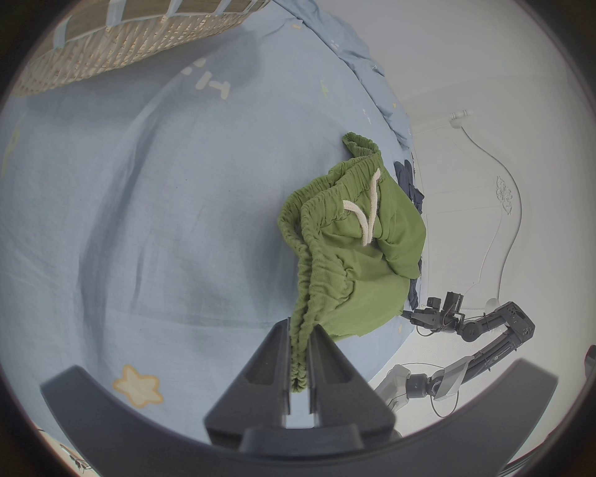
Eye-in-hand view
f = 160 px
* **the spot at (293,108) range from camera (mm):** 164
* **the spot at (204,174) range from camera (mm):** 100
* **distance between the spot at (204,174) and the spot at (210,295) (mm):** 85
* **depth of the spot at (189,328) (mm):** 86
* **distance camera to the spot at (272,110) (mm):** 142
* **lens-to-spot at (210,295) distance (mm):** 99
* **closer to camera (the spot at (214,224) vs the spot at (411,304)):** spot at (214,224)
